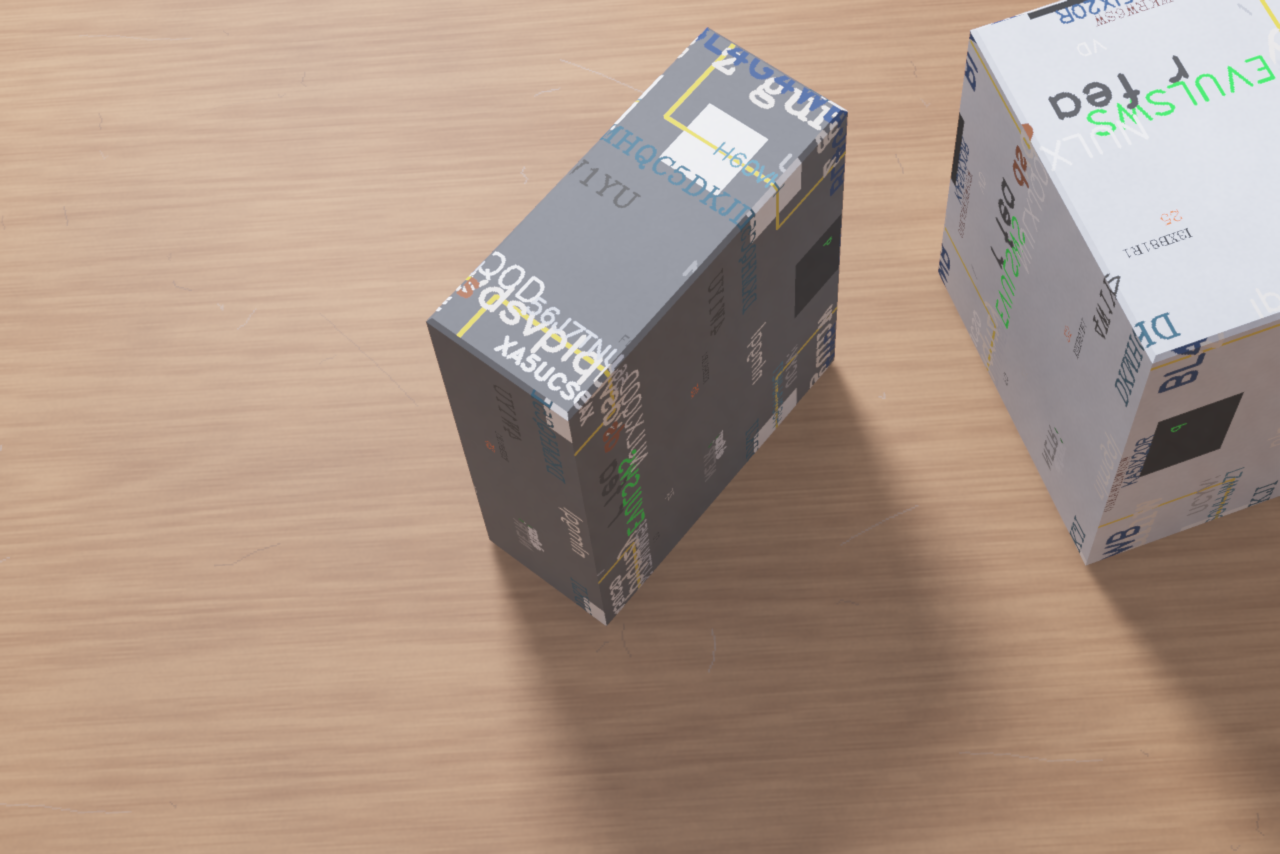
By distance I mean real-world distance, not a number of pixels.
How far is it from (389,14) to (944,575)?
17.5 cm

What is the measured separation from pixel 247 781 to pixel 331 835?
1.9 cm

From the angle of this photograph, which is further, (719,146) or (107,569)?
(107,569)

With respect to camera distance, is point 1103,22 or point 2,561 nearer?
point 1103,22

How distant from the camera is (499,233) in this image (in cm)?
42.6

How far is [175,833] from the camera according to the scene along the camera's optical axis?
0.372m

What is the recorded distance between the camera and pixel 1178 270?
1.061ft

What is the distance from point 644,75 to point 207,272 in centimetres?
10.0

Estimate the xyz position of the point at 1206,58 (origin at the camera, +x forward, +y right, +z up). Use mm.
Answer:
(341, 93, 60)

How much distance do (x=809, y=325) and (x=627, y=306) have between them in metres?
0.070

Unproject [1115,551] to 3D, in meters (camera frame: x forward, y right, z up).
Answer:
(0.384, 0.087, -0.023)

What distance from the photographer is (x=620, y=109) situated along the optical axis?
439 mm

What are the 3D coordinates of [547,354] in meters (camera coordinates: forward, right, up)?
(0.317, -0.014, 0.011)

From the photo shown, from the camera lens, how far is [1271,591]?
38.1 centimetres

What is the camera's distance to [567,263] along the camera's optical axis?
324 millimetres

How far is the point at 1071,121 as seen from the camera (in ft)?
1.106

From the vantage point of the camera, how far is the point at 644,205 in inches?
12.92

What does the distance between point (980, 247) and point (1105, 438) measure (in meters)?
0.050

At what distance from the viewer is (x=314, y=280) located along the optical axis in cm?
42.4

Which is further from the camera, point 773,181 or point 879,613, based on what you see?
point 879,613

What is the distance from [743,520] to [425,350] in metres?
0.073
